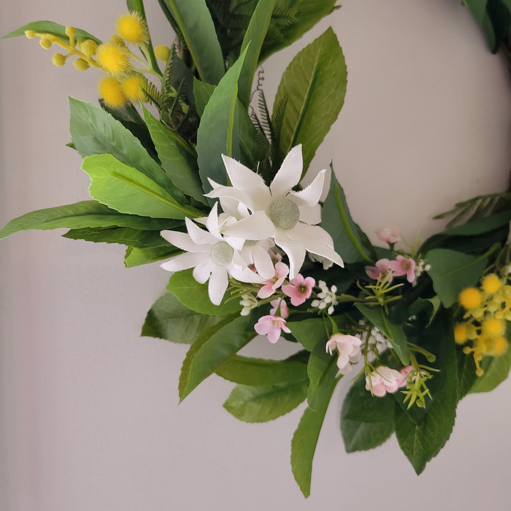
**Question:** Of the yellow wattle pompom at <114, 58> and the surface at <469, 438>, which sits deeper in the scene?
A. the yellow wattle pompom at <114, 58>
B. the surface at <469, 438>
**Answer:** B.

**Question:** From the camera, how far is the light green leaf at <311, 95>?
A. 29.3 cm
B. 86.2 cm
C. 50.2 cm
D. 147.7 cm
**Answer:** A.

**Question:** distance from the green leaf at <433, 421> to the yellow wattle pompom at <114, 58>?
A. 28.5 cm
B. 10.0 cm
C. 16.9 cm
**Answer:** A.

**Question:** depth of the yellow flower cluster at <485, 319>
A. 69.3 cm
B. 15.5 cm
C. 32.8 cm
**Answer:** C.

**Question:** Tell me how far into the scene the surface at <438, 409> sits, measured from the camera.
A. 87.8 cm
B. 31.8 cm
C. 52.9 cm
**Answer:** B.

**Question:** Please report the distance between the lens and the white flannel flower at <279, 210>.
A. 11.5 cm
B. 23.2 cm
C. 5.7 cm
**Answer:** B.

